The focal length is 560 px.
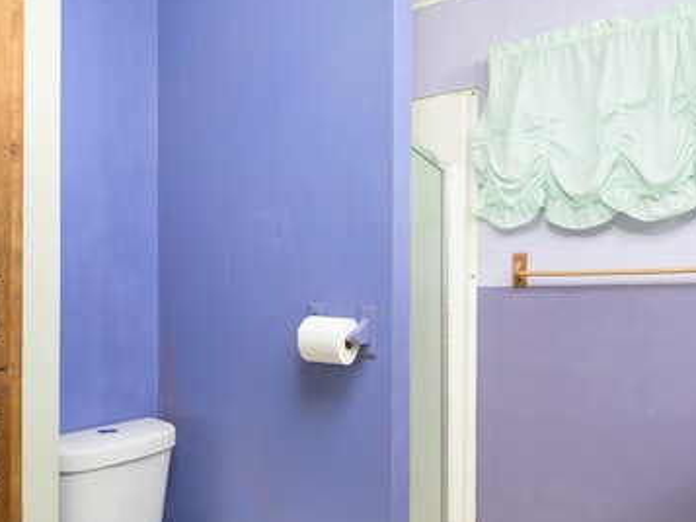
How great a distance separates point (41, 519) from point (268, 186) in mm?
984

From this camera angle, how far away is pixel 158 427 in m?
1.53

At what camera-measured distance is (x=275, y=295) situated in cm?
155

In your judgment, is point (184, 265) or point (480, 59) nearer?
point (184, 265)

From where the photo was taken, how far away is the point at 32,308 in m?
1.00

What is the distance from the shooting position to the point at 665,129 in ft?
6.46

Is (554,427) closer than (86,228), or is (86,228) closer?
(86,228)

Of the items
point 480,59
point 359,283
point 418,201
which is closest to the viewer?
point 359,283

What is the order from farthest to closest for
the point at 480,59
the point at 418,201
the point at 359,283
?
the point at 480,59
the point at 418,201
the point at 359,283

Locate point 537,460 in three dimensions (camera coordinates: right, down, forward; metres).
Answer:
(0.69, 0.75, 2.09)

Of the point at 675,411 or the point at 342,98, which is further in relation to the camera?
the point at 675,411

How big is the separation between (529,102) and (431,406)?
3.80ft

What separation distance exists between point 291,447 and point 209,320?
44cm

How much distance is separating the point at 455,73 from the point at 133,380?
1.70 meters

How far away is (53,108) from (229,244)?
25.4 inches

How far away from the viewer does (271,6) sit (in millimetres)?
1621

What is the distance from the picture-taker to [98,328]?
1539 millimetres

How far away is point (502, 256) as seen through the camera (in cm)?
222

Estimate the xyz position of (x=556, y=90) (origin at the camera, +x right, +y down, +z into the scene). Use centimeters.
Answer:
(73, -59, 213)

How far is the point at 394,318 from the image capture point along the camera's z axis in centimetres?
142

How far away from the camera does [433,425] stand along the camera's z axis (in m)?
2.01

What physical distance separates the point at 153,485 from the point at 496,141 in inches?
67.0

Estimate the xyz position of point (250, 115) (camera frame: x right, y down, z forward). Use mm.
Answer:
(-284, -407, 1623)
